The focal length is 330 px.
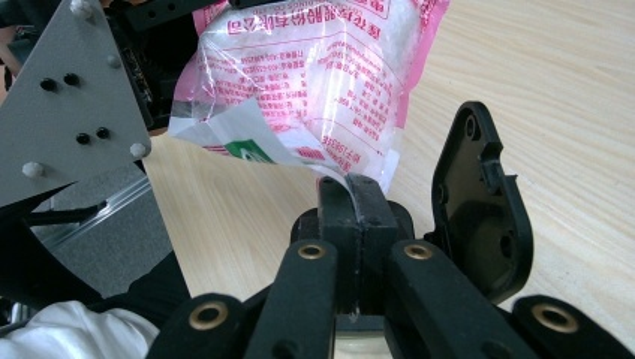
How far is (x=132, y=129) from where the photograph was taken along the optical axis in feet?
0.42

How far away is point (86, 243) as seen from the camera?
122.8cm

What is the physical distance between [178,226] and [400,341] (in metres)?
0.32

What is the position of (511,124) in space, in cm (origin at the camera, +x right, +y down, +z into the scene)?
(17.8, -5.0, 29.6)

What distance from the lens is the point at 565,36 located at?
338 mm

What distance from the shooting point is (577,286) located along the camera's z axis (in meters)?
0.21

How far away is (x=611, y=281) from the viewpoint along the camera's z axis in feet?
0.69

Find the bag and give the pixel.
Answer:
(315, 68)

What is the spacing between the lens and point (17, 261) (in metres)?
0.39

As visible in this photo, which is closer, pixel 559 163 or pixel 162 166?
pixel 559 163

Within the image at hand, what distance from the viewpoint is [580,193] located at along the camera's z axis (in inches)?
9.68

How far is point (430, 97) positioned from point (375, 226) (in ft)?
0.98

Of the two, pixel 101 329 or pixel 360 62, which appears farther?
pixel 101 329

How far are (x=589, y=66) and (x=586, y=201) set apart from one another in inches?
6.00

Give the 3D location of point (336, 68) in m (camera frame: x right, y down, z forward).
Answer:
(0.008, -0.048, 0.142)

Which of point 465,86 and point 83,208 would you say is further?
point 83,208

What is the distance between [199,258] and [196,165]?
0.12 m

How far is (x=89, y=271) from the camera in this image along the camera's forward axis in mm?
1148
